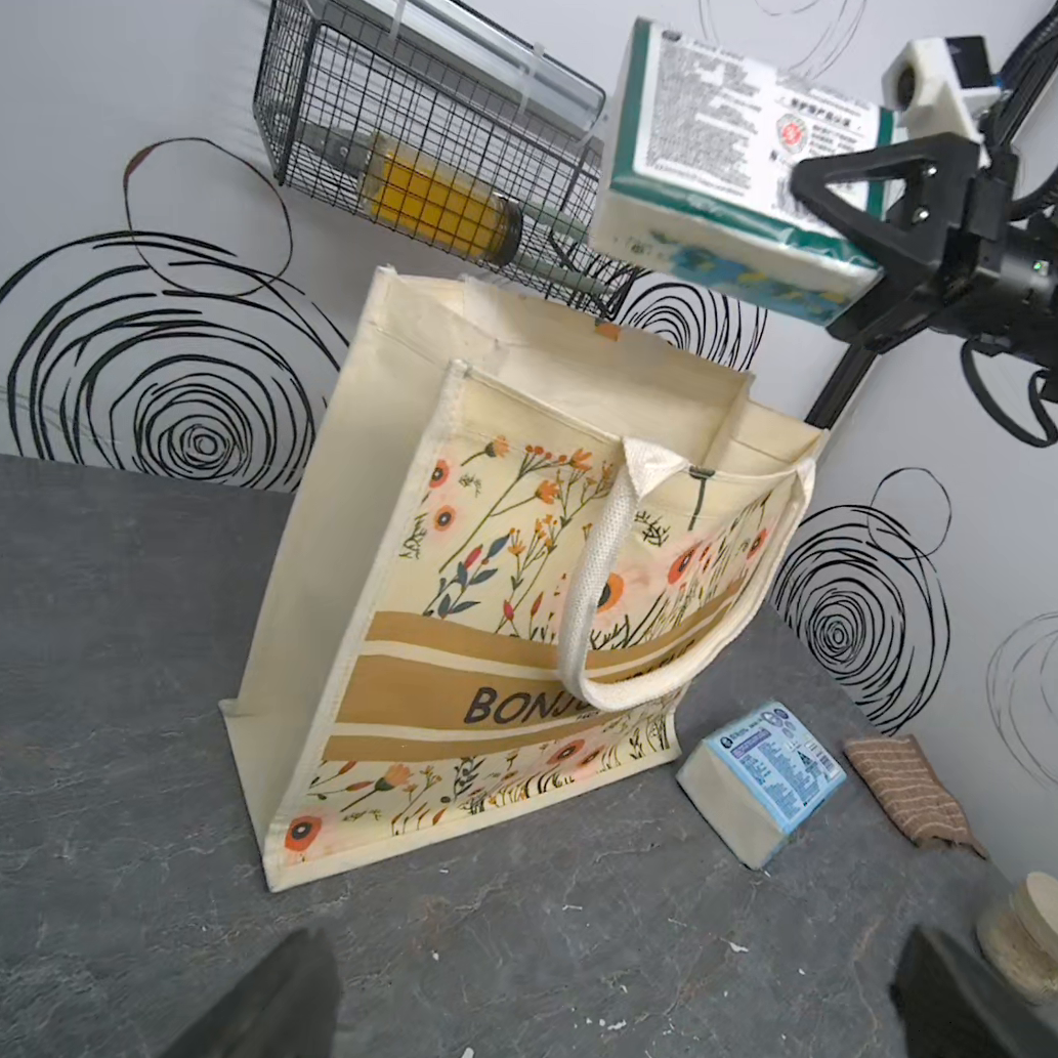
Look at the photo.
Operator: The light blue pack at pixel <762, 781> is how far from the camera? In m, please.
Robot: 0.576 meters
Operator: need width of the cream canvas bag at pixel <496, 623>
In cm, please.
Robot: 25.7 centimeters
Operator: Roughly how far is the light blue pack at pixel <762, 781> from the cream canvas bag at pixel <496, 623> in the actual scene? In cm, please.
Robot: 31.7 centimeters
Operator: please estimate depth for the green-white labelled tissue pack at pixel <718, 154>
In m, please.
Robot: 0.322 meters
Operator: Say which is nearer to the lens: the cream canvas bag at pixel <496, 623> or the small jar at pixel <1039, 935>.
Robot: the cream canvas bag
